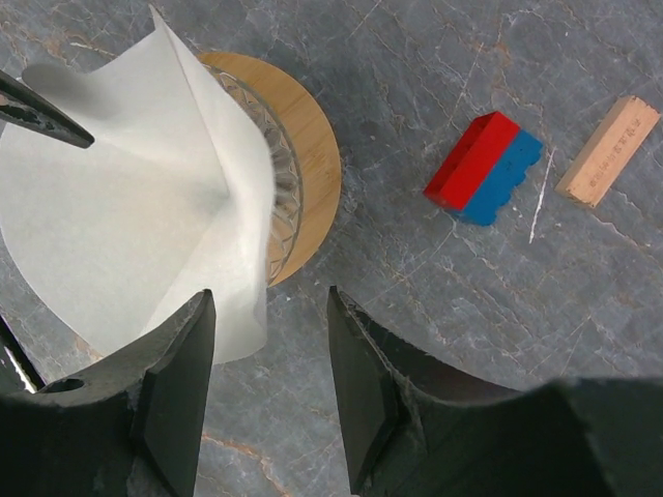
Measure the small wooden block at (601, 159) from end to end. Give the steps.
True span: about 7.6 cm
Endpoints: (574, 198), (644, 102)
Span in the image = sqrt((644 - 574)^2 + (198 - 102)^2) = 119 px
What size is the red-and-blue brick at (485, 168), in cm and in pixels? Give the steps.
True span: about 6.6 cm
Endpoints: (453, 213), (516, 125)
Span in the image = sqrt((516 - 453)^2 + (213 - 125)^2) = 108 px
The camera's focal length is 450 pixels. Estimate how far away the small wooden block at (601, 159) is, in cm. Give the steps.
Depth = focal length * true span / span in the image = 450 * 7.6 / 119 = 28.7 cm
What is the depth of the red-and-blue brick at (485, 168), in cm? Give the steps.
Depth = focal length * true span / span in the image = 450 * 6.6 / 108 = 27.5 cm
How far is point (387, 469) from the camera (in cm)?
7.1
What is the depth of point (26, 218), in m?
0.148
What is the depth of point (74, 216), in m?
0.152
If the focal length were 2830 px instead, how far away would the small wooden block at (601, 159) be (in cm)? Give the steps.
Depth = focal length * true span / span in the image = 2830 * 7.6 / 119 = 180.7 cm
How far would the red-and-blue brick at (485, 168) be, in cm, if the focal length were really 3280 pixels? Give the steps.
Depth = focal length * true span / span in the image = 3280 * 6.6 / 108 = 200.4 cm
